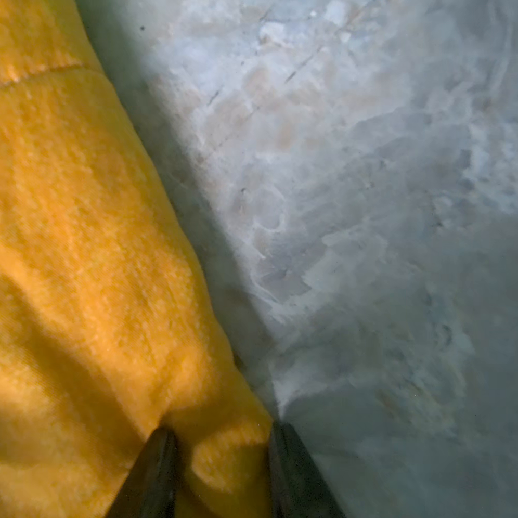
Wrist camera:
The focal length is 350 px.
hand move to the cloth at (x=4, y=237)	left by 5.1 cm, up by 5.2 cm and forward by 1.5 cm
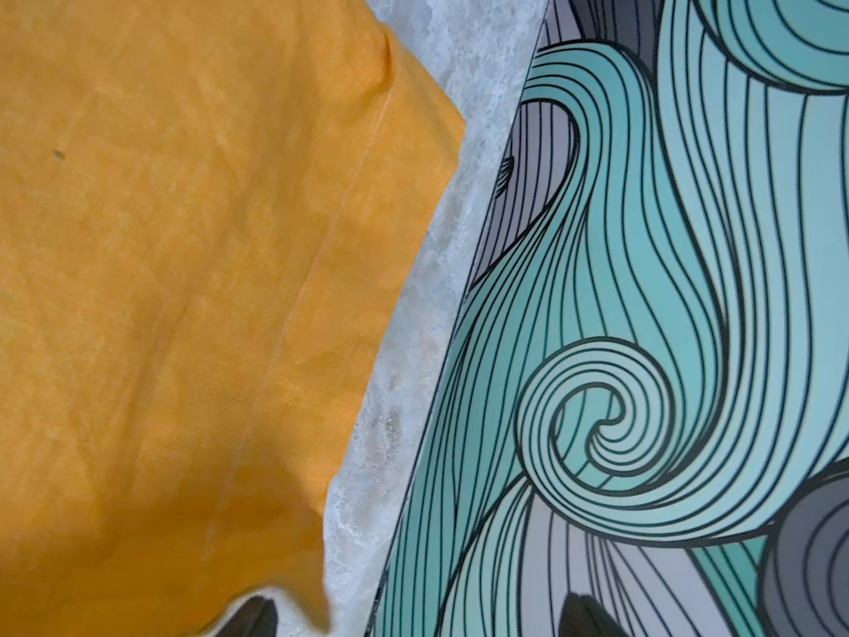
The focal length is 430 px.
hand move to the pillowcase at (x=53, y=295)	left by 10.6 cm, up by 5.1 cm and forward by 6.0 cm
